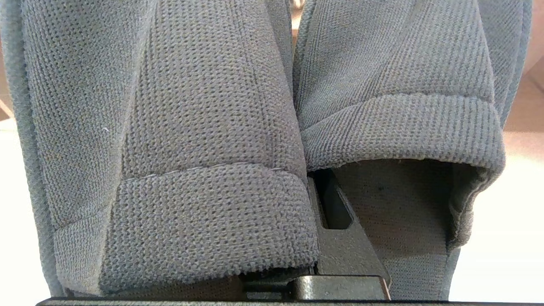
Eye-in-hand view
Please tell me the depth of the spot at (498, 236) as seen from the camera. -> 78.6 cm
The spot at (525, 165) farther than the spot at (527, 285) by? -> 24.8 cm
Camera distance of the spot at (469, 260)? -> 73.5 cm
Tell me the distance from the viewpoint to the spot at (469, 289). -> 69.0 cm
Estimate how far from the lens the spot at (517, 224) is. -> 81.3 cm
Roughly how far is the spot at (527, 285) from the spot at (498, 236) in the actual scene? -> 13.2 cm
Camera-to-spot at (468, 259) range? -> 73.7 cm
